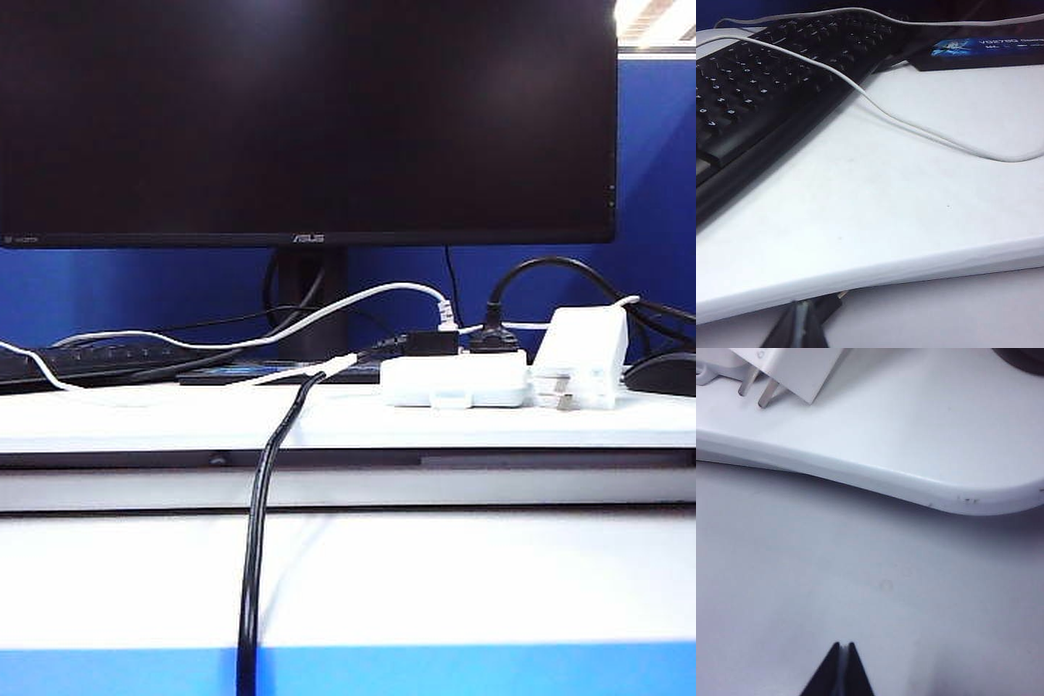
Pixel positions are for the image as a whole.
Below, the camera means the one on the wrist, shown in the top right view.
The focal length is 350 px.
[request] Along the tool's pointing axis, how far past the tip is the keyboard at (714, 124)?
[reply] That'd be 15.2 centimeters.
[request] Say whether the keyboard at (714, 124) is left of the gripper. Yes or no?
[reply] Yes
